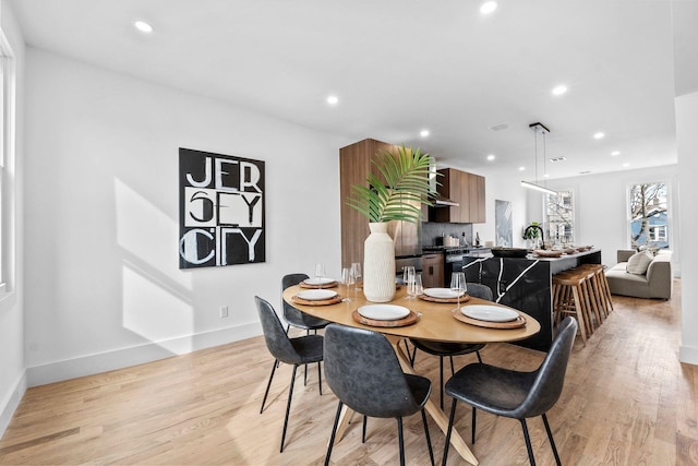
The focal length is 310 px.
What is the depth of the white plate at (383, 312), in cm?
162.9
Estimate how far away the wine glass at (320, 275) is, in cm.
233.0
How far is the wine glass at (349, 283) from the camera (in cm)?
216.3
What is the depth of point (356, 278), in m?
2.179
